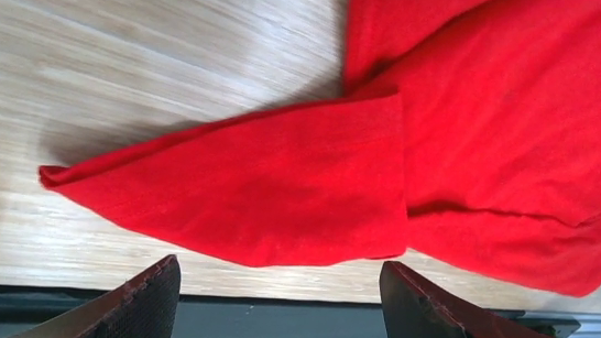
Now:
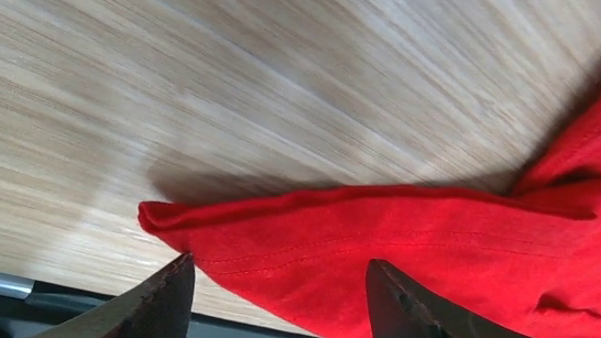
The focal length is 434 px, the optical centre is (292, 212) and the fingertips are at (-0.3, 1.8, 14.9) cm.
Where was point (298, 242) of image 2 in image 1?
[180, 177]
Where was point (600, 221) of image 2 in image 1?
[405, 96]
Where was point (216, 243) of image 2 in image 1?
[108, 189]
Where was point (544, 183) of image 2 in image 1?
[359, 80]
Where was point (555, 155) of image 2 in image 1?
[352, 54]
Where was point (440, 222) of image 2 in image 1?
[291, 134]
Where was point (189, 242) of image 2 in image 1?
[84, 192]
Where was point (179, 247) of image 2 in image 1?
[80, 200]
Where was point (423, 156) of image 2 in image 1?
[253, 82]
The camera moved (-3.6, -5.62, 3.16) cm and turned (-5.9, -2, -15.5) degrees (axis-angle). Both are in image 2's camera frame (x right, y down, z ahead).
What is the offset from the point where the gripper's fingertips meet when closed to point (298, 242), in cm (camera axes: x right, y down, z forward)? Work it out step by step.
Match in image 1: (180, 177)
Lens distortion: small
Without the rotation = (180, 177) rotated by (5.9, 2, 15.5) degrees = (214, 105)
Parallax in y = 105 - 242 = -137 px
Pixels from centre = 105 - 212 = -107 px
Depth = (focal length · move down - pixels from centre · move ahead) / parallax = (434 · (-5.62) - (-107) · 3.16) / (-137) = (-2439.08 - (-338.12)) / (-137) = -2100.96 / (-137) = 15.3 cm
Right of the camera = (x - centre x) · depth / focal length = (298 - 292) · 15.3 / 434 = 0.2 cm
Down from the camera = (y - centre y) · depth / focal length = (242 - 212) · 15.3 / 434 = 1.1 cm
From the fingertips = (right, down, depth) - fingertips = (0.2, 1.1, 15.3) - (-0.3, 1.8, 14.9) = (0.5, -0.7, 0.4) cm
Between the fingers? maybe
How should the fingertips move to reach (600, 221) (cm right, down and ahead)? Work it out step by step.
Match in image 1: (405, 96)
Lens distortion: small
Without the rotation = (405, 96) rotated by (5.9, 2, 15.5) degrees = (459, 84)
Parallax in x = 459 - 600 = -141 px
Pixels from centre = 459 - 292 = 167 px
Depth = (focal length · move right - pixels from centre · move ahead) / parallax = (434 · (-3.6) - 167 · 3.16) / (-141) = (-1562.4 - 527.72) / (-141) = -2090.12 / (-141) = 14.8 cm
Right of the camera ≈ 10.7 cm
Down from the camera ≈ 0.3 cm
From the fingertips = (right, down, depth) - fingertips = (10.7, 0.3, 14.8) - (-0.3, 1.8, 14.9) = (11.0, -1.5, -0.1) cm
Between the fingers? no
